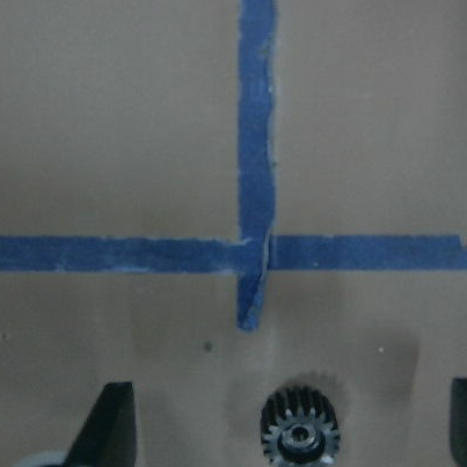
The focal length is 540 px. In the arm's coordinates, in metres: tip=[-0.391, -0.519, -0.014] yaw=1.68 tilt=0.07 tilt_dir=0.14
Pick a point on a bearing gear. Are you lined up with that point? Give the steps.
Bearing gear: at (299, 432)
Going straight down, the gripper lands at: (289, 392)
Offset right in the image ≈ 0.002 m
Offset up in the image ≈ -0.007 m
Image right, in the arm's axes = (cos(yaw), sin(yaw)) = (cos(1.68), sin(1.68)) = (-0.109, 0.994)
Image up, in the arm's axes = (-sin(yaw), cos(yaw)) = (-0.994, -0.109)
Move = offset right * image right + offset up * image up = 0.002 * (-0.109, 0.994) + (-0.007) * (-0.994, -0.109) = (0.007, 0.003) m
Target = tip + move = (-0.391, -0.519) + (0.007, 0.003) = (-0.384, -0.516) m
Length of the move = sqrt(0.007^2 + 0.003^2) = 0.008 m
Lined up (within 0.02 m)? 0.008 < 0.02, so yes
